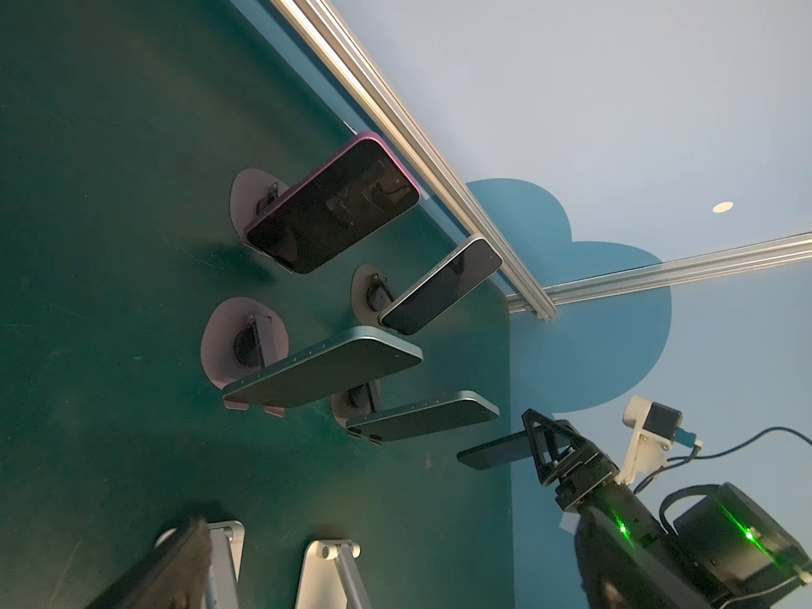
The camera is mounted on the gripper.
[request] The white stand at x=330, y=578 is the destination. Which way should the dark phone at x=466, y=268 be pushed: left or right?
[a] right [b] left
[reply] b
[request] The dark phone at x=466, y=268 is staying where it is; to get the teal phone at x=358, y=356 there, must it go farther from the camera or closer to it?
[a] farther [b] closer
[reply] a
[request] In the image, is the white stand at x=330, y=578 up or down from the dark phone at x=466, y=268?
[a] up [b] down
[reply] b
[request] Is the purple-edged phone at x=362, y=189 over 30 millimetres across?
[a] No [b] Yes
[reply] b
